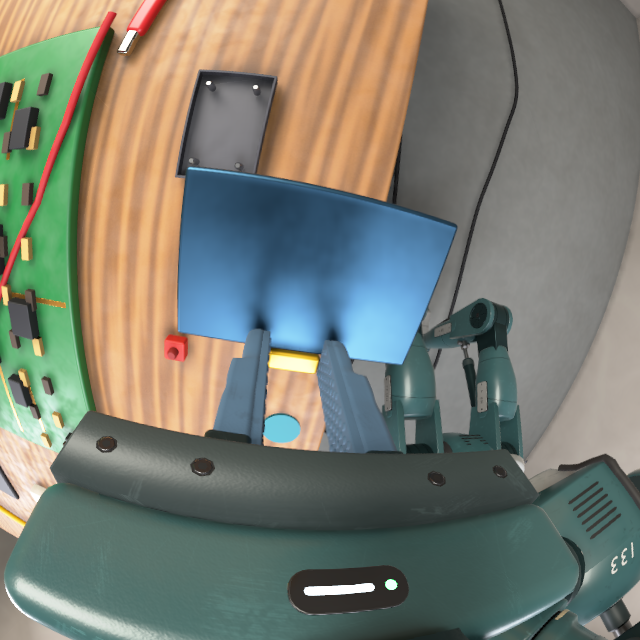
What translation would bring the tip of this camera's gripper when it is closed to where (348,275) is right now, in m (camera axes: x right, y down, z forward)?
(0.025, -0.036, -0.017)

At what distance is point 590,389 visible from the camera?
55.17 inches

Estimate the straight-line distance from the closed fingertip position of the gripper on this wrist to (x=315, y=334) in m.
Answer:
0.01

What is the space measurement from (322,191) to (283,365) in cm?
8.3

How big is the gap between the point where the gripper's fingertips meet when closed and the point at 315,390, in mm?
299

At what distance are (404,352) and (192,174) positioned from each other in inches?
5.18

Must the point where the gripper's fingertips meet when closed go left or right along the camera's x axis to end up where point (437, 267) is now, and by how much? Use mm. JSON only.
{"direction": "right", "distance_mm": 67}

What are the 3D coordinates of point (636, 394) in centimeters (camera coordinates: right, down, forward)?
(177.0, 41.7, 105.2)

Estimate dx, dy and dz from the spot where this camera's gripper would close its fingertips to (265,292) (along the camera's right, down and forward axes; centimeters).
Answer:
(-1.2, -2.8, -1.5)

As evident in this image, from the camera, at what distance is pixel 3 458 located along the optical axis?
466 mm

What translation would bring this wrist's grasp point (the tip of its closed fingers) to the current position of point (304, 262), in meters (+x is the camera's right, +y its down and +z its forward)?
(0.006, -0.041, -0.021)

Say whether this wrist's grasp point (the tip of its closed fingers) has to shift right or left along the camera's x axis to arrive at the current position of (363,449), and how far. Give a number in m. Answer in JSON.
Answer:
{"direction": "right", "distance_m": 0.025}

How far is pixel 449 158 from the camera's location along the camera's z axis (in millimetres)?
996

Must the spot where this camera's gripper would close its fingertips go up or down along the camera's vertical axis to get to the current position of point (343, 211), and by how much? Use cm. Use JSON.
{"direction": "up", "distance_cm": 6.0}

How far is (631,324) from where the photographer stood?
1.16 meters

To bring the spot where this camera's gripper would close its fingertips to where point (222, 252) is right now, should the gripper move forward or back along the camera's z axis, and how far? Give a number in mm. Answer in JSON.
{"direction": "back", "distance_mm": 26}

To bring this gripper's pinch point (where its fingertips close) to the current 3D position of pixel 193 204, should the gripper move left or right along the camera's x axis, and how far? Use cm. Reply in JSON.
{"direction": "left", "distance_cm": 3.9}

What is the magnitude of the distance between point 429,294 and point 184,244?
0.11m

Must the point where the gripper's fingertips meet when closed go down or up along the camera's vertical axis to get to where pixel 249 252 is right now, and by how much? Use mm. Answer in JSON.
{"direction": "up", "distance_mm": 45}

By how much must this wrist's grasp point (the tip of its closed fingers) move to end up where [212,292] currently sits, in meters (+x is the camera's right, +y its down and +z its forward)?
(-0.036, -0.029, -0.018)
